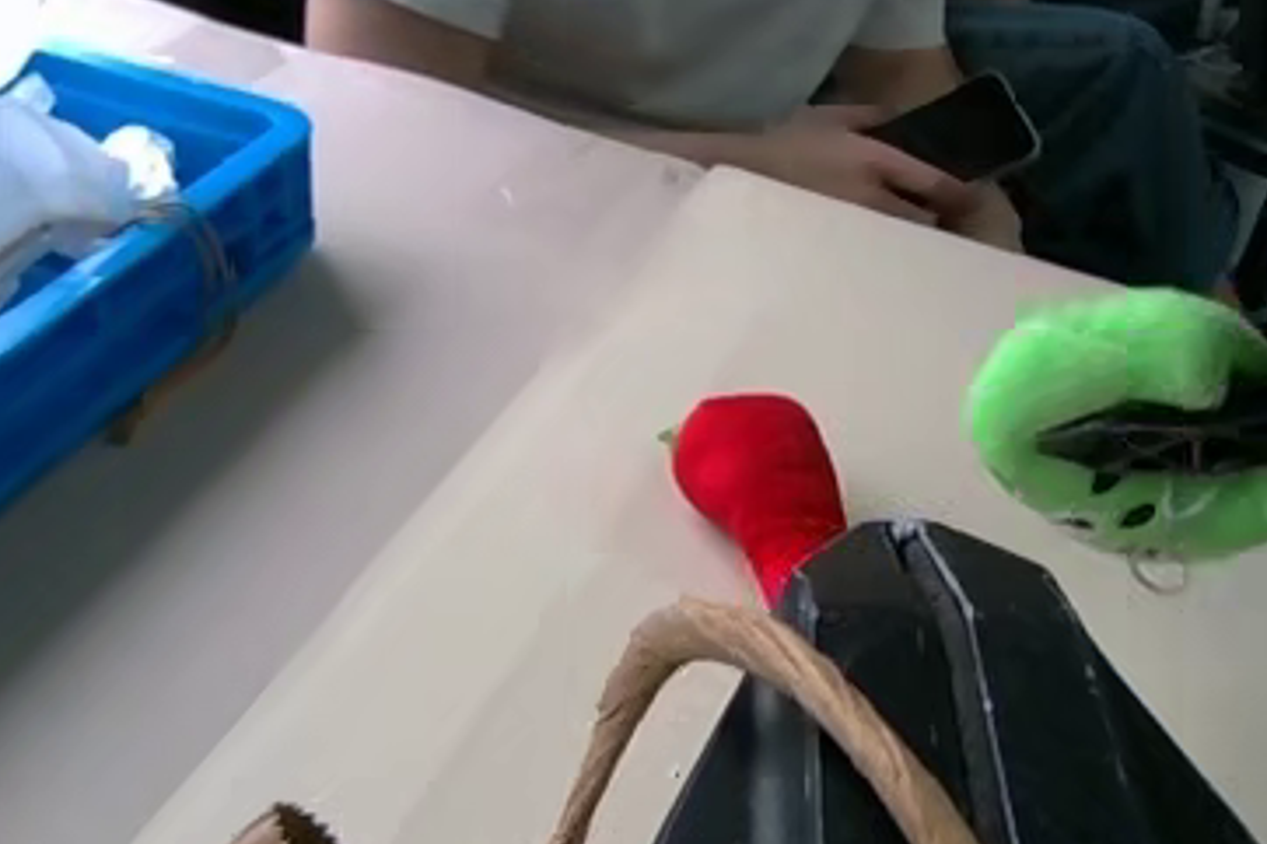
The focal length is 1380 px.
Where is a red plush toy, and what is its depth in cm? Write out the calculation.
Position in the image: (757, 471)
Opposite edges: (714, 521), (821, 437)
Size in the image = √((821 − 714)² + (521 − 437)²) = 136 px
Real size ≈ 4.6 cm
Distance = focal length × real size ÷ size in the image = 1380 × 4.6 ÷ 136 = 46.7 cm
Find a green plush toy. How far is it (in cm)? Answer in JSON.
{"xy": [1128, 348], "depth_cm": 30.9}
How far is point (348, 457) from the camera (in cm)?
46.9
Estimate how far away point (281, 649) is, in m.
0.399
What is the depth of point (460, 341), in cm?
53.2
